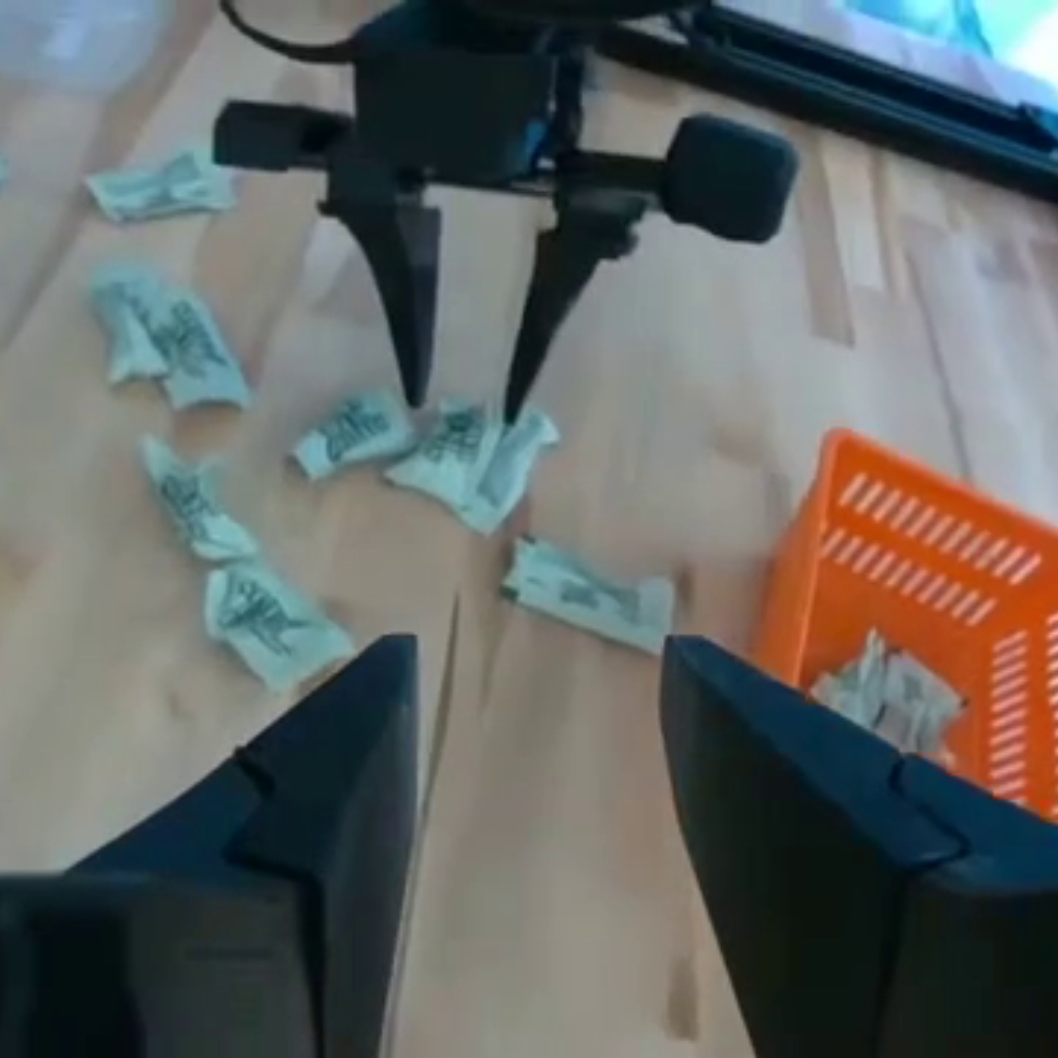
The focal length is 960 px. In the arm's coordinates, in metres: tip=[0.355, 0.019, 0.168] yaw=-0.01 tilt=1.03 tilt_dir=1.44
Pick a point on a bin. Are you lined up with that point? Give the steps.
Bin: at (1006, 589)
Spot straight below the gripper: (372, 1008)
Offset right in the image ≈ 0.226 m
Offset up in the image ≈ 0.147 m
Image right, in the arm's axes = (cos(yaw), sin(yaw)) = (cos(-0.01), sin(-0.01)) = (1.000, -0.010)
Image up, in the arm's axes = (-sin(yaw), cos(yaw)) = (0.010, 1.000)
Move = offset right · image right + offset up · image up = 0.226 · (1.000, -0.010) + 0.147 · (0.010, 1.000) = (0.227, 0.145) m
Target = tip + move = (0.355, 0.019) + (0.227, 0.145) = (0.582, 0.164) m
Length of the move = √(0.227² + 0.145²) = 0.269 m
Lined up (within 0.02 m)? 0.269 ≥ 0.02, so no
